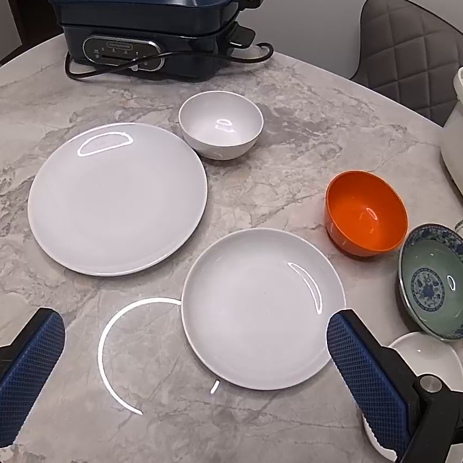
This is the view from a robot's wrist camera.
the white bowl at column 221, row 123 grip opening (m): 0.110
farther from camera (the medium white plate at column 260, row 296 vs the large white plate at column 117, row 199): large white plate
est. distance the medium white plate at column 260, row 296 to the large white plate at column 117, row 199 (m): 0.208
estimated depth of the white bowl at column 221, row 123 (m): 0.448
